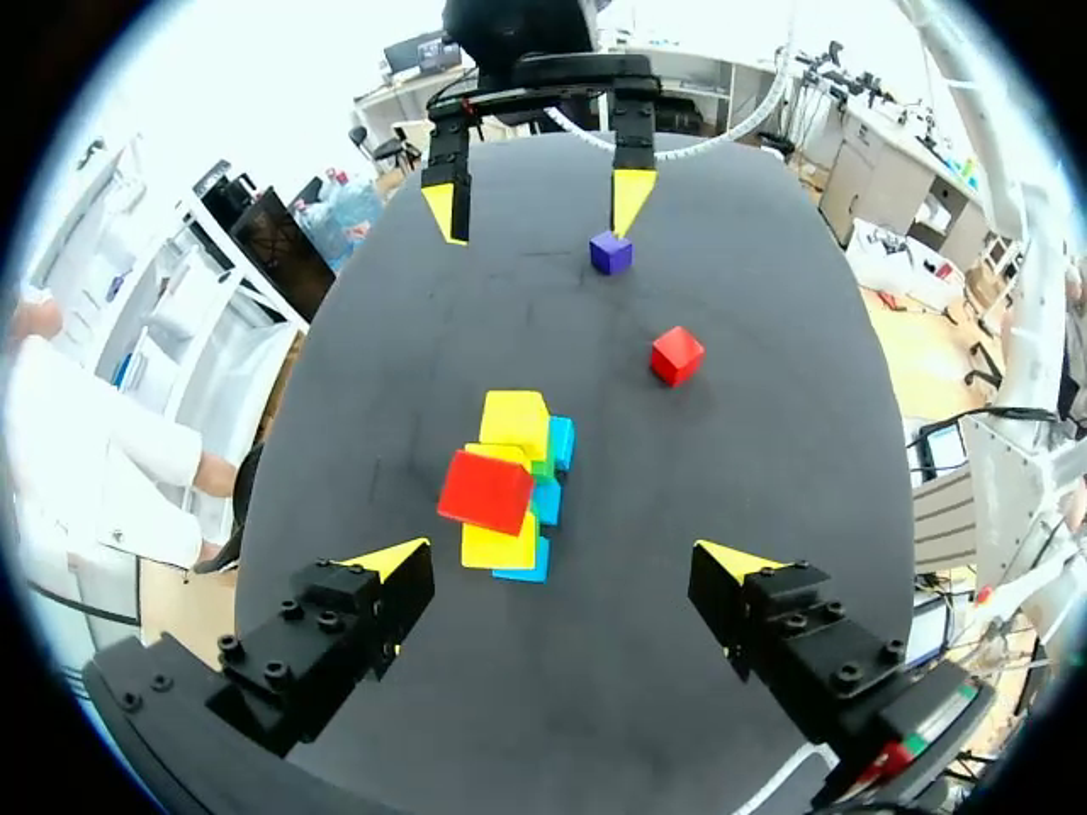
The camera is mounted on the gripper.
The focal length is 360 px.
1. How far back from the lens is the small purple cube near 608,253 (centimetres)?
31.2 cm
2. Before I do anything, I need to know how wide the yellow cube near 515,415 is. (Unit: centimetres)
3.5 cm
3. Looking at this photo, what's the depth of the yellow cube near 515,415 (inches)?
7.5 in
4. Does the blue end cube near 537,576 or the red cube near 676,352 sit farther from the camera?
the red cube
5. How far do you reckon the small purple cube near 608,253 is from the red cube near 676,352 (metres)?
0.124 m
